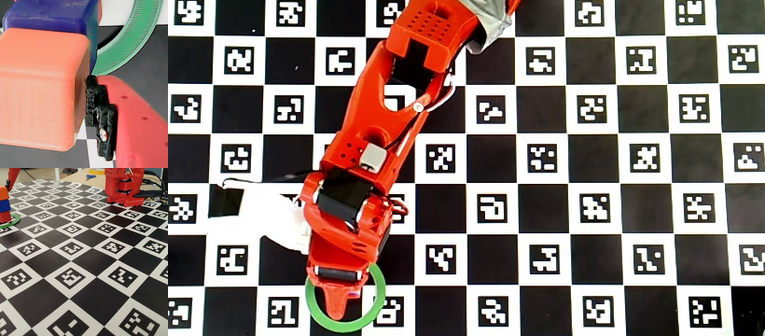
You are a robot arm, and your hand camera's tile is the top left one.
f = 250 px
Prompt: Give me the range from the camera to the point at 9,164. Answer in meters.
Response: 0.148 meters.

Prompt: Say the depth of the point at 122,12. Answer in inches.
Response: 4.1 inches.

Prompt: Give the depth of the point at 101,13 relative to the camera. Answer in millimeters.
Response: 105 millimeters.

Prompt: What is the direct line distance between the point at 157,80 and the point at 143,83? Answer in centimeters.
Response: 0.6 centimeters.

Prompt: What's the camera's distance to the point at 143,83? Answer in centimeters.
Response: 11.2 centimeters.

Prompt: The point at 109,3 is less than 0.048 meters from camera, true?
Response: Nope.

